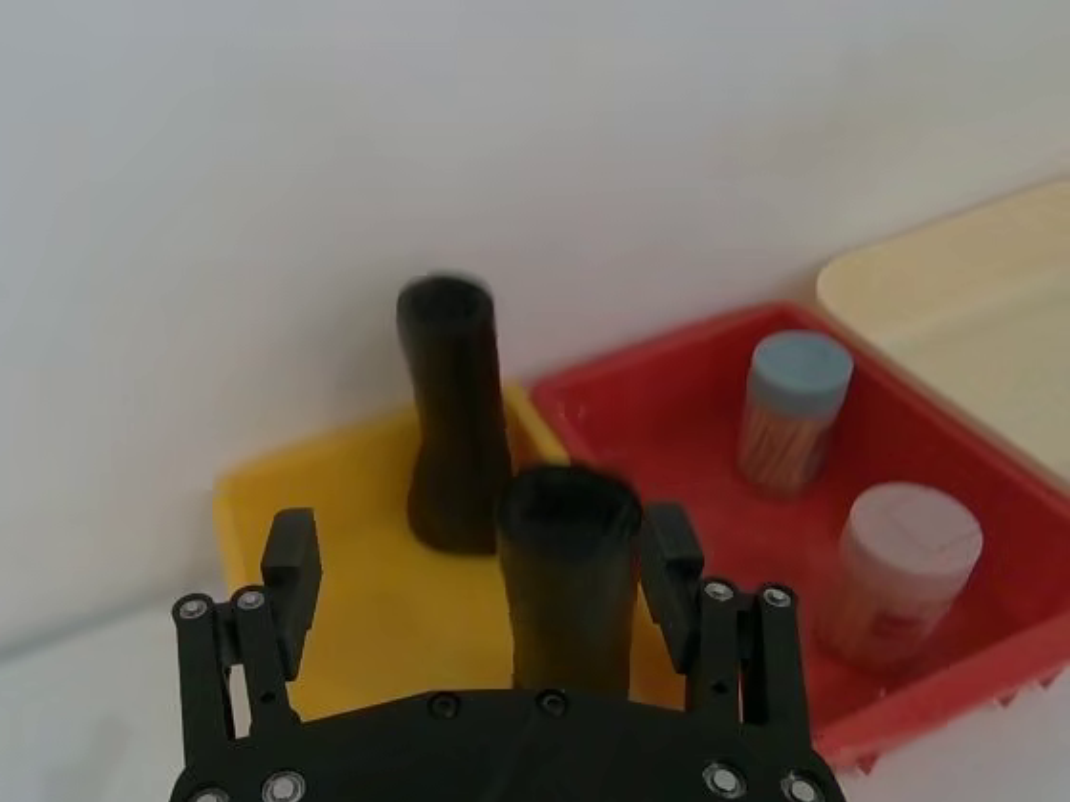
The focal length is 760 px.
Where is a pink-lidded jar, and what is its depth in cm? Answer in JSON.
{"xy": [910, 540], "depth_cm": 31.3}
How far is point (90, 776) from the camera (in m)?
0.36
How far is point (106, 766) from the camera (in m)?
0.36
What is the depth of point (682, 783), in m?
0.10
